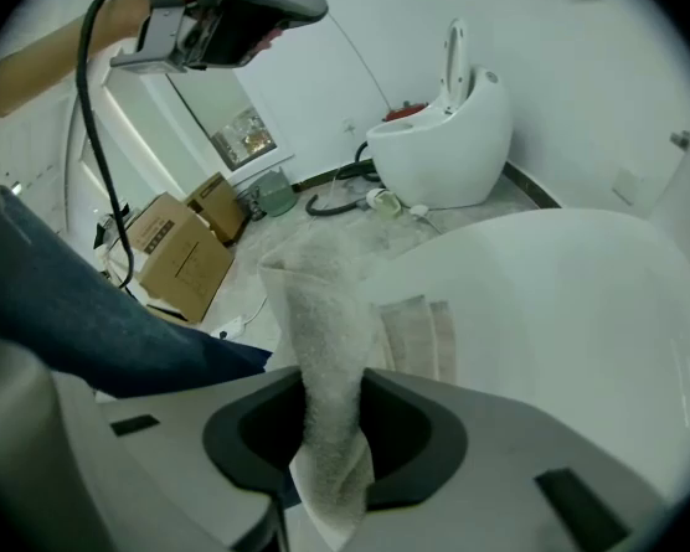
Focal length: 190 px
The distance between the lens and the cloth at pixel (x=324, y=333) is 4 in.
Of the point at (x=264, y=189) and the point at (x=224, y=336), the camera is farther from the point at (x=264, y=189).
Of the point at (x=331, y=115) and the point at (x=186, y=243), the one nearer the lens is the point at (x=186, y=243).
